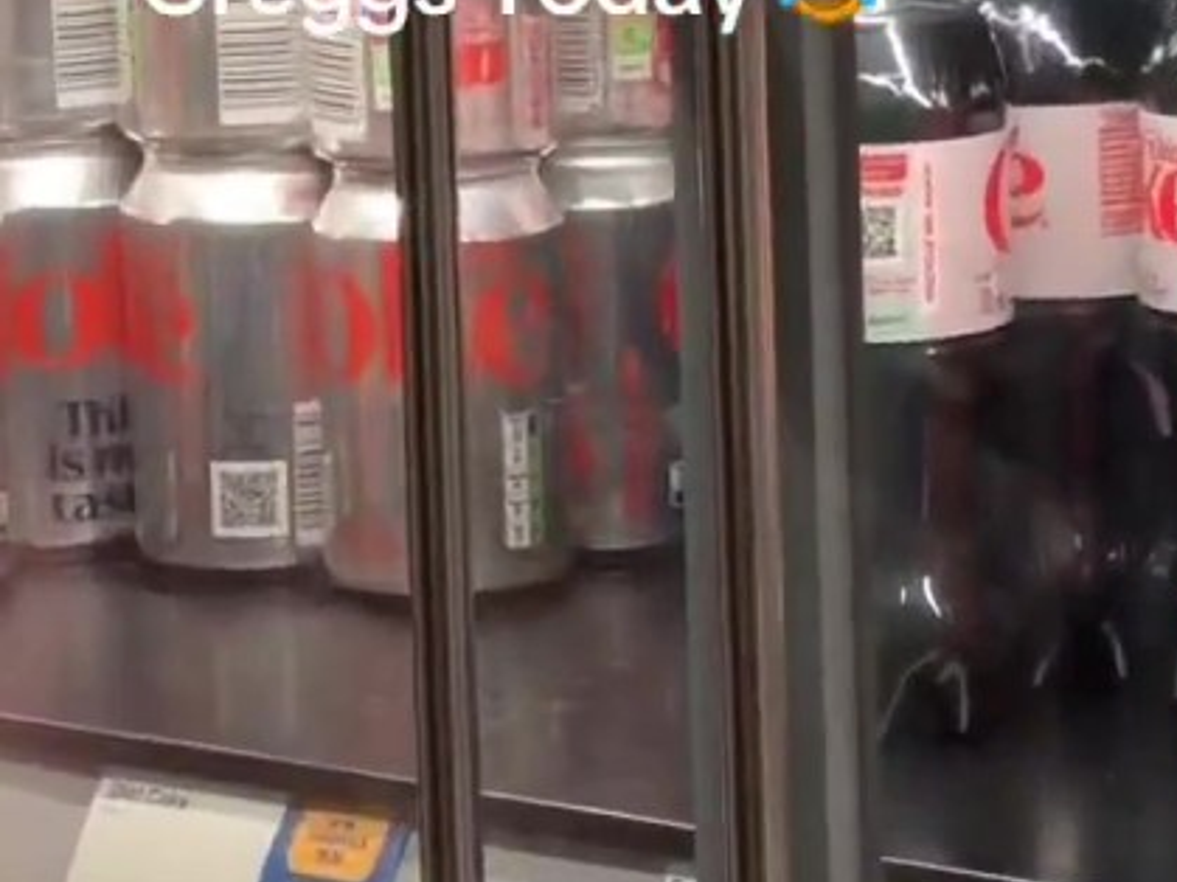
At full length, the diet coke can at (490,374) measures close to 0.12 m.
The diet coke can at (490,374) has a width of 0.07 m.
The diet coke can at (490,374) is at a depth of 1.75 m.
